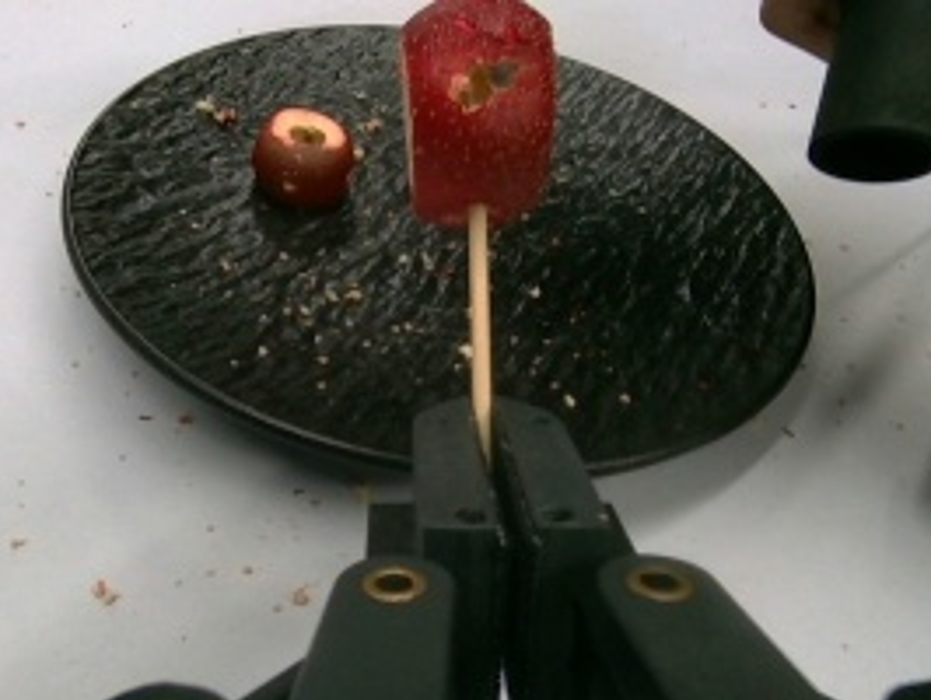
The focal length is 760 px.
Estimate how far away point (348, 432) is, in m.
0.155
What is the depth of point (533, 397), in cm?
17.9
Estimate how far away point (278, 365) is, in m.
0.173
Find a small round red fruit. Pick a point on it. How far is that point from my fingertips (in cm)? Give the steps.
Where the fingertips would meet: at (468, 471), depth ≈ 11.4 cm
Small round red fruit: at (302, 155), depth ≈ 21.5 cm
Forward = object depth - fingertip depth = 21.5 - 11.4 = 10.1 cm
Right of the fingertips ≈ -3.8 cm
Down from the fingertips ≈ -8.3 cm
Total distance = √(forward² + right² + down²) = √(10.1² + (-3.8)² + (-8.3)²) = 13.6 cm
